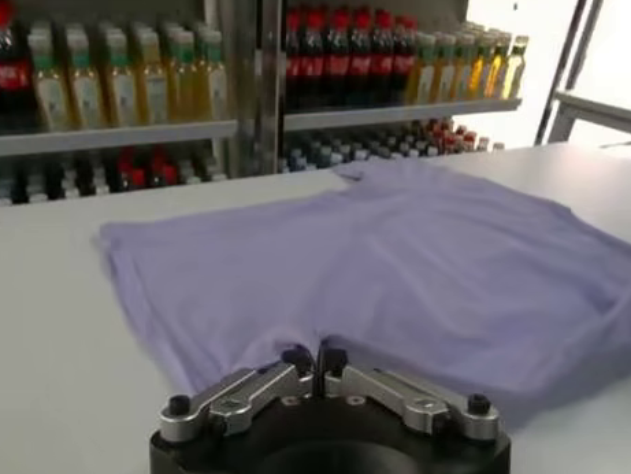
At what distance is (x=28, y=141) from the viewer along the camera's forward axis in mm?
916

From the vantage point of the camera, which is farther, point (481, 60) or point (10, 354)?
point (481, 60)

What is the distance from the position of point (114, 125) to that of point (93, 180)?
0.549 feet

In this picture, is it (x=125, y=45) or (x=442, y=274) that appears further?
(x=125, y=45)

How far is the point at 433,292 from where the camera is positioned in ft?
1.405

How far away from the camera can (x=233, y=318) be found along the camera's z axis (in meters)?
0.375

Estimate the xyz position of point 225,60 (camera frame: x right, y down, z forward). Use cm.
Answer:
(-21.9, -42.2, 108.1)

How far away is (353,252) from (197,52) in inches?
31.36

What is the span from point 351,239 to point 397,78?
945 millimetres

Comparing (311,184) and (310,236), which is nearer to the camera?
(310,236)

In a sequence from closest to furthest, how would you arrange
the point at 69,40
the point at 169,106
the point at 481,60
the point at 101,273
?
the point at 101,273 → the point at 69,40 → the point at 169,106 → the point at 481,60

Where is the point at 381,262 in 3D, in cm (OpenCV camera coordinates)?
(6.6, 2.6, 46.7)

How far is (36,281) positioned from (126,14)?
1.049m

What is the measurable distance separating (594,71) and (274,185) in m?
2.523

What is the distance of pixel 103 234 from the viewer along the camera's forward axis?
46.3 centimetres

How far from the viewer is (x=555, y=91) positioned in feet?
4.713

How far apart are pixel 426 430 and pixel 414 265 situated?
0.306 meters

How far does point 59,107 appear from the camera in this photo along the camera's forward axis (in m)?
0.937

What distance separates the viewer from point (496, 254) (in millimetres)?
499

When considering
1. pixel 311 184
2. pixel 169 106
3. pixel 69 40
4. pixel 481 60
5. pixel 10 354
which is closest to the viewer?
pixel 10 354

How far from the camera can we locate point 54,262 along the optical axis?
421 mm

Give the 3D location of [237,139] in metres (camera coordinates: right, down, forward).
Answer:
(-0.198, -0.246, 1.135)

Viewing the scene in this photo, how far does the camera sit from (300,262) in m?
0.458
